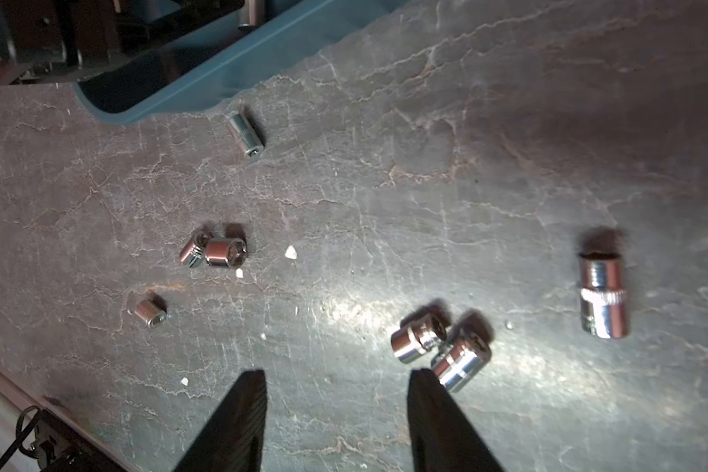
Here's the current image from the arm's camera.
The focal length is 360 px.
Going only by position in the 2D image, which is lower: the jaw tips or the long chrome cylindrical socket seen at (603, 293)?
The jaw tips
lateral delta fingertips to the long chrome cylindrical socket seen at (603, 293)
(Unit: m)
Right 0.106 meters
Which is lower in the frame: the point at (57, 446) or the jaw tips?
The point at (57, 446)
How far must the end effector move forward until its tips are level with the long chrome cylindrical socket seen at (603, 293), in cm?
4.6 centimeters
